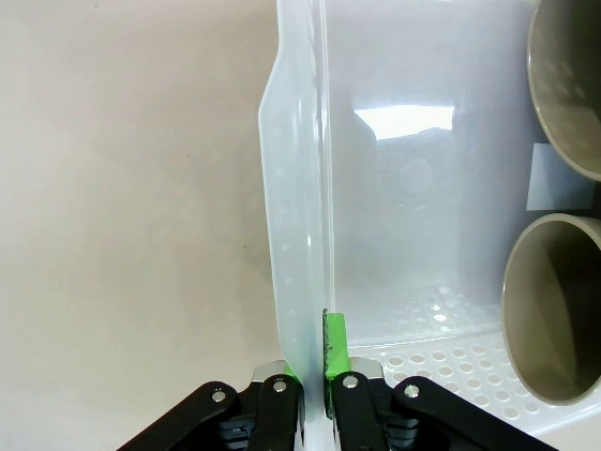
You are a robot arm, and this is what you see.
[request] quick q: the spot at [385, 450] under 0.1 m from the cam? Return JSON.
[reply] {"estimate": true}
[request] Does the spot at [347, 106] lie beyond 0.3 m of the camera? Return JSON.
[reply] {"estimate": false}
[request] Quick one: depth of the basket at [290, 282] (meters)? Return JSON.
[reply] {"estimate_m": 0.105}
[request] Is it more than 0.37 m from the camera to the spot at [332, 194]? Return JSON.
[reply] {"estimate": false}
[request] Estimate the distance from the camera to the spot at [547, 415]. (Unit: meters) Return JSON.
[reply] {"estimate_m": 0.160}
